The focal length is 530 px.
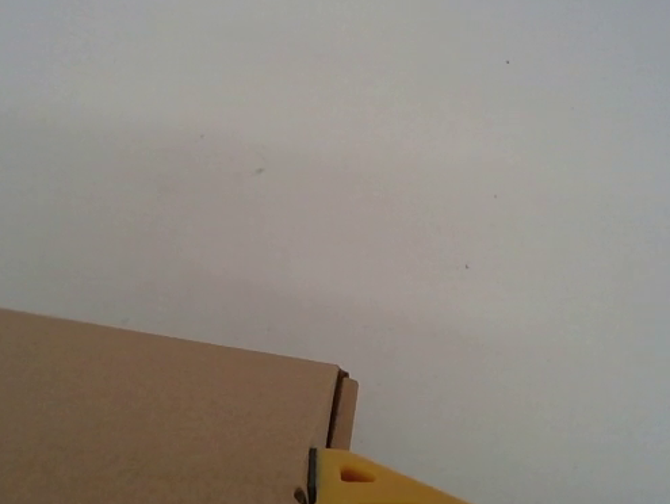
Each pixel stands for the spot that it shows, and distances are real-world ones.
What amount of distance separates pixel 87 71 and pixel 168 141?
7.2cm

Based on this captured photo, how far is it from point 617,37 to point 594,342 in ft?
0.755

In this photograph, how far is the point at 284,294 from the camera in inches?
8.68

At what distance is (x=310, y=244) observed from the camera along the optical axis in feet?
0.775

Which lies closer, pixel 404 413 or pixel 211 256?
pixel 404 413

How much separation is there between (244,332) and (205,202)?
6.9 cm

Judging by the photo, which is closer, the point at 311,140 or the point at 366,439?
the point at 366,439

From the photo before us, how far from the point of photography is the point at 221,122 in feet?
0.895

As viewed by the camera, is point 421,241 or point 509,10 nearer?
point 421,241

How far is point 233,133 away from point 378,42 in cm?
11.5

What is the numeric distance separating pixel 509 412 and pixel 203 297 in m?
0.129

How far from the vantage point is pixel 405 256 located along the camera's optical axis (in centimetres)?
23.8

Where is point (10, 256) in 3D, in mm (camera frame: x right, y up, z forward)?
(-137, -2, 216)

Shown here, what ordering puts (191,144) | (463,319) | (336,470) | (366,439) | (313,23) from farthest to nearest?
(313,23)
(191,144)
(463,319)
(366,439)
(336,470)

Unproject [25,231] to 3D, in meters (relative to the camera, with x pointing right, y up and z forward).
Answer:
(-0.135, 0.009, 0.224)

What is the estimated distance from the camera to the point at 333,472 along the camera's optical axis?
81mm

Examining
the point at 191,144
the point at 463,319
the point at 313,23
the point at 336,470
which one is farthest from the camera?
the point at 313,23

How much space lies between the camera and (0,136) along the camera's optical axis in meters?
0.253

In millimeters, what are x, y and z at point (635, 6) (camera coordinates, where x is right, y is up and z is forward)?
(206, 168, 378)

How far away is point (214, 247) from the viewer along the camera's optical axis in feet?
0.754

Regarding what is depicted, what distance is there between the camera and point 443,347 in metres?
0.214

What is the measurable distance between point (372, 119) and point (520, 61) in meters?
0.110

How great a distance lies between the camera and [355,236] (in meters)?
0.241
